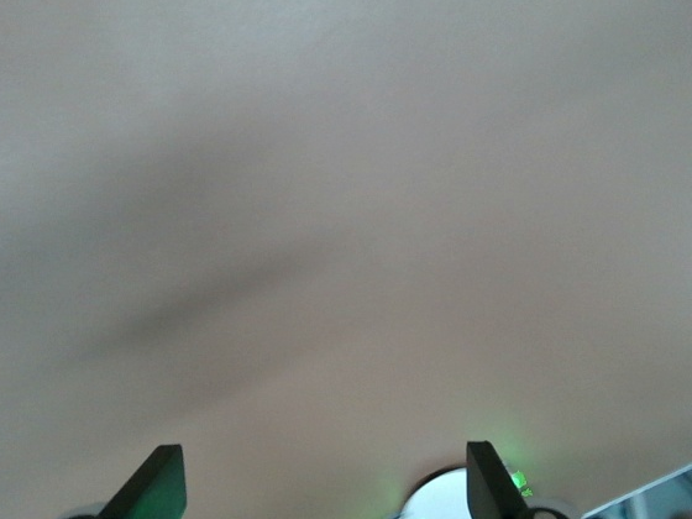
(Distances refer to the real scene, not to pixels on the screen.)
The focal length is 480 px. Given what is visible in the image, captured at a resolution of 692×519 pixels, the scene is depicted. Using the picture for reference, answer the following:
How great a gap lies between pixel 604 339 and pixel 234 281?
0.472m

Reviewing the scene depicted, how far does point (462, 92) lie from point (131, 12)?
11.24 inches

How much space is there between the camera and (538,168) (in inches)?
19.36

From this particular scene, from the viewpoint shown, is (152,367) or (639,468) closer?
(152,367)

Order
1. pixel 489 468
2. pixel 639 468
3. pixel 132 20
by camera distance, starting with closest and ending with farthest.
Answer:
pixel 489 468
pixel 132 20
pixel 639 468

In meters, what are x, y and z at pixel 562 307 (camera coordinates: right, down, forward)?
(0.264, 0.058, 0.572)

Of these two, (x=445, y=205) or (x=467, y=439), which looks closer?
(x=445, y=205)

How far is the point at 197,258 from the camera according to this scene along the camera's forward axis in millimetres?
468

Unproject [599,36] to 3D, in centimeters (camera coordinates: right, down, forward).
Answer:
(24.0, -21.1, 44.7)

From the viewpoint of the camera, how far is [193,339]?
0.502 m

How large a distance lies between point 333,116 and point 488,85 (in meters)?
0.150

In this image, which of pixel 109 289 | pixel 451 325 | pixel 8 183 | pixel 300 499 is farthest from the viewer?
pixel 300 499

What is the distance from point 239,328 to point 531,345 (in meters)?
0.357

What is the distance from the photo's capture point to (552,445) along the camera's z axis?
2.212ft

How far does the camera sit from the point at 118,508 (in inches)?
4.50

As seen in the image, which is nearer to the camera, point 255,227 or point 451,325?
point 255,227

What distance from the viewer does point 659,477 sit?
756mm

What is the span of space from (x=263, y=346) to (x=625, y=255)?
0.435m

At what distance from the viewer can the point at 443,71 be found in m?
0.436

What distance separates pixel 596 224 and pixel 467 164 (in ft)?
0.588

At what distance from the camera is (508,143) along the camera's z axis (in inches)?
18.72

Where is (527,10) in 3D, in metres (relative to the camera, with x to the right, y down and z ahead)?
(0.162, -0.223, 0.427)

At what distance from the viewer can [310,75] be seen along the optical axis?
0.418 meters
